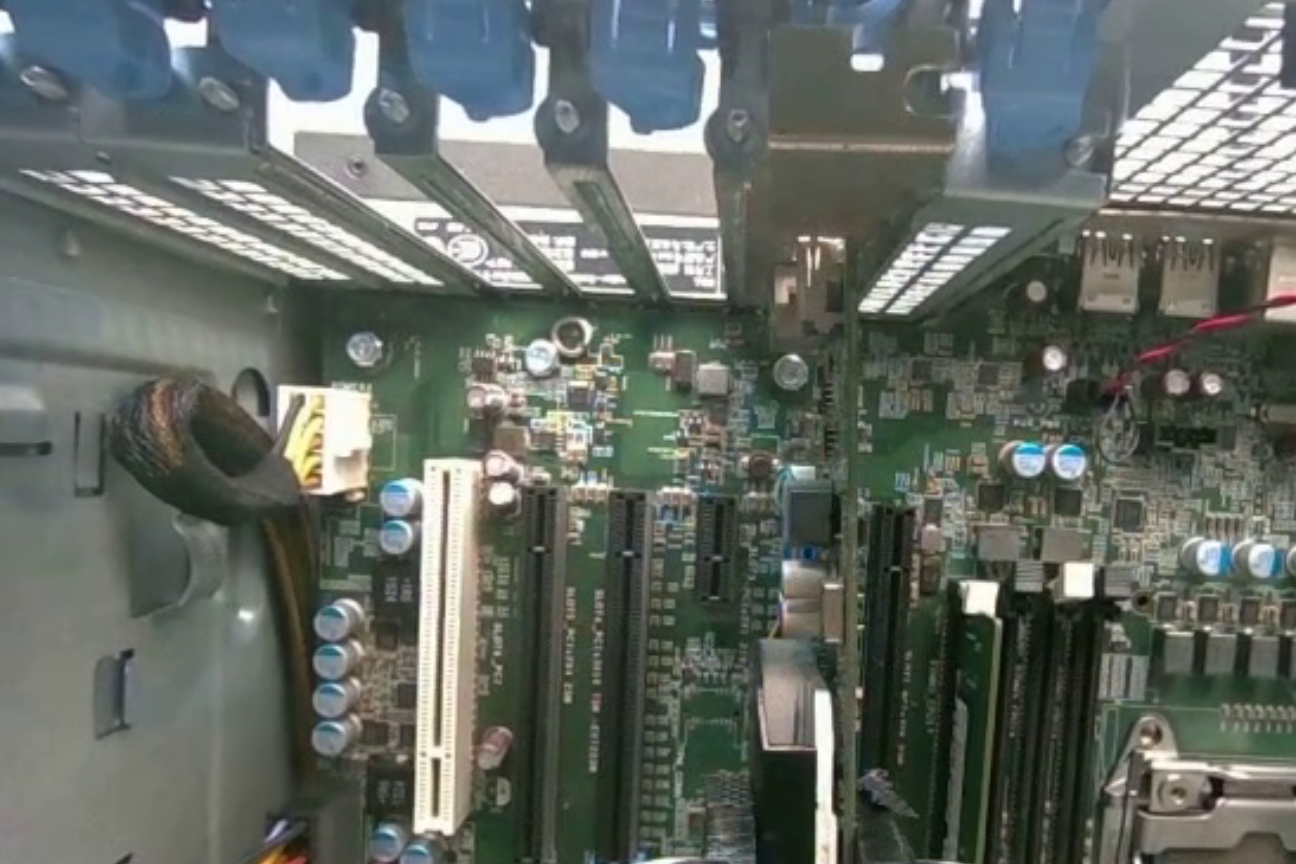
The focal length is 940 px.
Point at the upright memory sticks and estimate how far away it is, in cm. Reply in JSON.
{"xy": [977, 720], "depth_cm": 21.3}
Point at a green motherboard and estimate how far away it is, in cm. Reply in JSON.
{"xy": [711, 479], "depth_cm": 22.2}
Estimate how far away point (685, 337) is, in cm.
22.0
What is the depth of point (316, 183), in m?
0.127
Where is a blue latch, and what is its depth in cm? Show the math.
Location: (640, 29)
Edges: (593, 43), (700, 43)
Size in pixels = 700 - 593 = 107 px
Physical size: about 1.1 cm
Depth = focal length * physical size / size in pixels = 940 * 1.1 / 107 = 9.7 cm
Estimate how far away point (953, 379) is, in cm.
22.1
